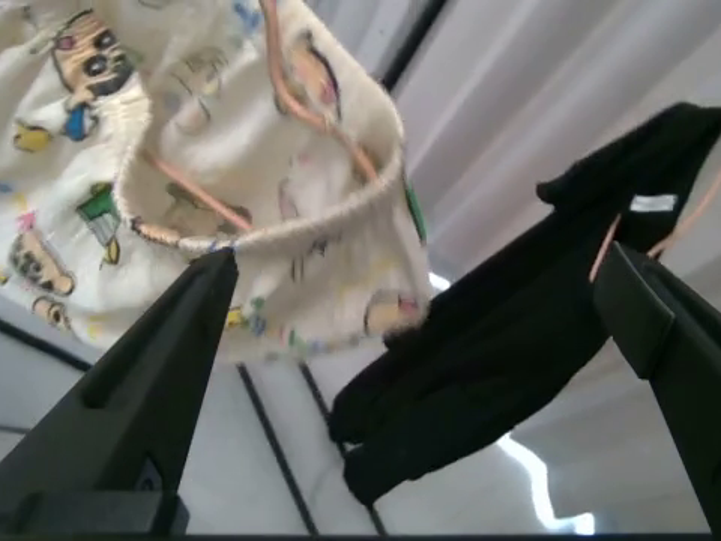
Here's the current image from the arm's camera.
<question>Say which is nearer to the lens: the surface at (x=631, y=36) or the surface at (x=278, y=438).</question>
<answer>the surface at (x=631, y=36)</answer>
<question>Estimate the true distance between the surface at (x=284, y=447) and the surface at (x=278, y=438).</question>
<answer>2.4 cm</answer>
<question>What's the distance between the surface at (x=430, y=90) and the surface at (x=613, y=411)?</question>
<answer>85.2 cm</answer>
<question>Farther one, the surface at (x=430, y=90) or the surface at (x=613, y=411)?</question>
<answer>the surface at (x=430, y=90)</answer>
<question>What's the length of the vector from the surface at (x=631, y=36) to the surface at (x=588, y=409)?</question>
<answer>74.6 cm</answer>
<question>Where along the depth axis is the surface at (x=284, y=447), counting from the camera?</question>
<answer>107.8 cm</answer>
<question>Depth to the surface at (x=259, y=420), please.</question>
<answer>108.6 cm</answer>
